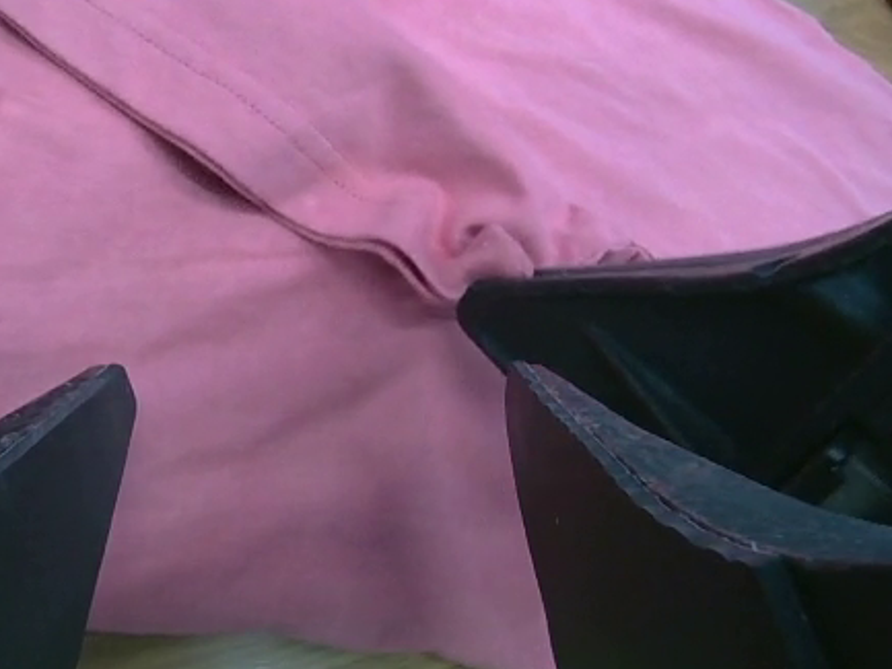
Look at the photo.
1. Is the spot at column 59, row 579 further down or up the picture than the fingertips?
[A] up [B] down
B
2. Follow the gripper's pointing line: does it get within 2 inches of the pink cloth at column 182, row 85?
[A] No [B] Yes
B
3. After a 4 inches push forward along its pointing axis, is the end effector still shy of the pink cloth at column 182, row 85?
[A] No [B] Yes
A
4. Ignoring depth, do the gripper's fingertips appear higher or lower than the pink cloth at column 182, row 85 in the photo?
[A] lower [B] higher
A
